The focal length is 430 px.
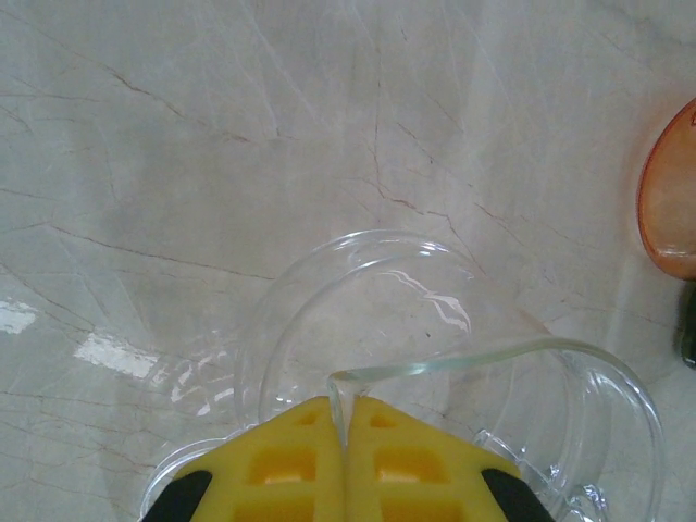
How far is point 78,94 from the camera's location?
13.2 cm

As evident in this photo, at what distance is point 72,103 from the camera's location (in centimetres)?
13.2

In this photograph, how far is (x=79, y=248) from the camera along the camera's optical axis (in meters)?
0.143

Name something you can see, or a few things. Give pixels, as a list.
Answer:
- clear glass bowl (457, 359)

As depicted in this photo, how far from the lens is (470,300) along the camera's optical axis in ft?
0.673

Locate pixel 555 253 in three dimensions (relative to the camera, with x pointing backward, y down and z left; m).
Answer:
(-0.218, -0.004, -0.110)

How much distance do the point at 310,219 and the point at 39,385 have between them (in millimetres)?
114

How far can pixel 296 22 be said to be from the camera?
0.149m

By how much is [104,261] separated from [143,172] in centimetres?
3.4

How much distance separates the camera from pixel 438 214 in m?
0.188

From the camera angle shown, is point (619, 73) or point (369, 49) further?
point (619, 73)

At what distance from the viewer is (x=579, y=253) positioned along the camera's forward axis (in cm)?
22.4

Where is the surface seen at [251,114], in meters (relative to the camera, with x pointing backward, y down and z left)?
(-0.151, -0.053, 0.032)

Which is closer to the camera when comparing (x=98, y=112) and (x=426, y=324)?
(x=98, y=112)

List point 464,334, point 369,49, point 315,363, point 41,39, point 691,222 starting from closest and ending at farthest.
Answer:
point 41,39 → point 369,49 → point 315,363 → point 464,334 → point 691,222

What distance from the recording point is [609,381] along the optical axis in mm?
262

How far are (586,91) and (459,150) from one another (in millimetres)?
74

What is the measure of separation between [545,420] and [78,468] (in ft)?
0.777
